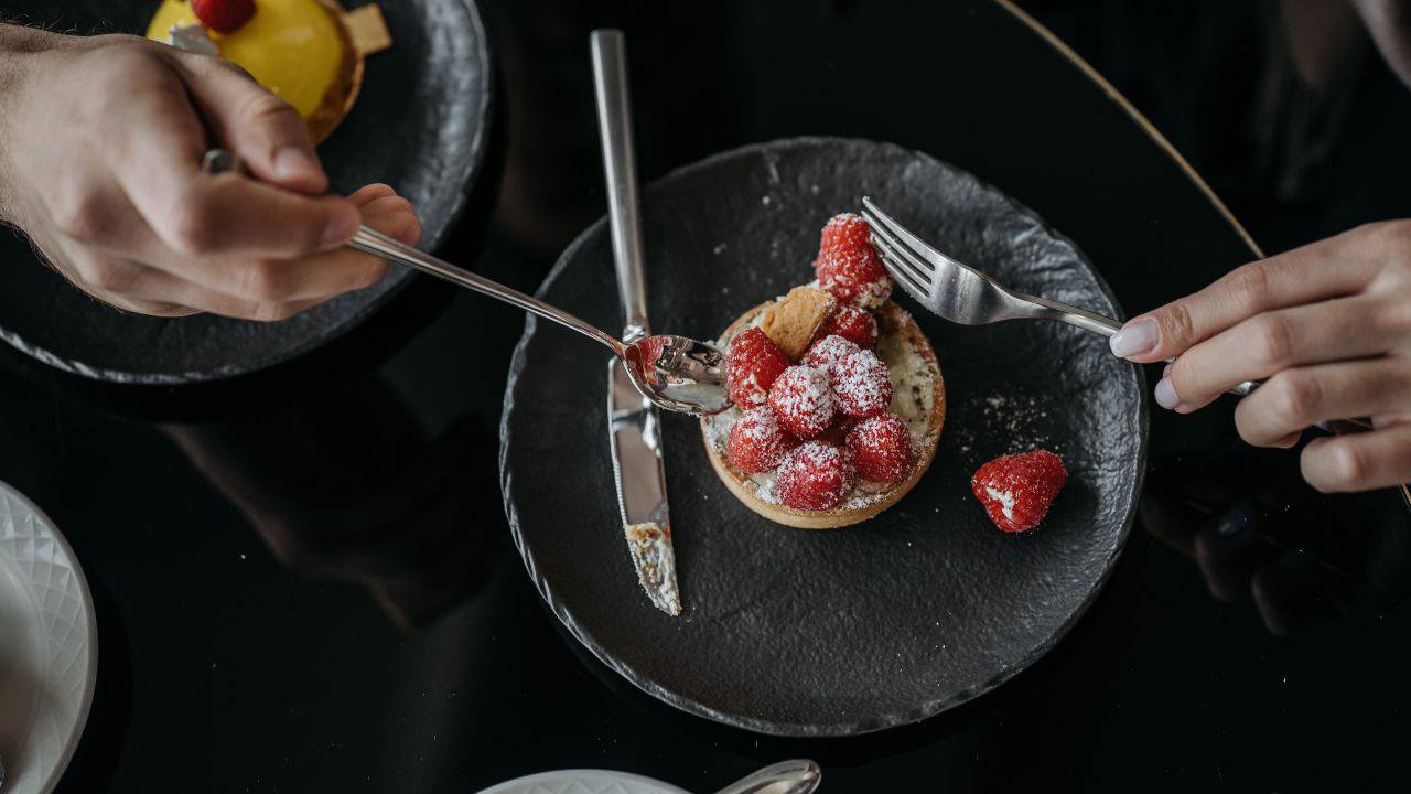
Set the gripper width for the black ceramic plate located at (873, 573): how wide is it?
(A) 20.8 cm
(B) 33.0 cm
(A)
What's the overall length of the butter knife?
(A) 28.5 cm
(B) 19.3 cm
(B)
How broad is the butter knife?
1.6 cm.
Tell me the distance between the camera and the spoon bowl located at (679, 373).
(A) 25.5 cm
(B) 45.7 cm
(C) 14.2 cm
(B)
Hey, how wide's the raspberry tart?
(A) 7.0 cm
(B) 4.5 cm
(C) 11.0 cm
(A)
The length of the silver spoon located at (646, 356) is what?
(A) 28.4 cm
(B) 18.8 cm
(B)
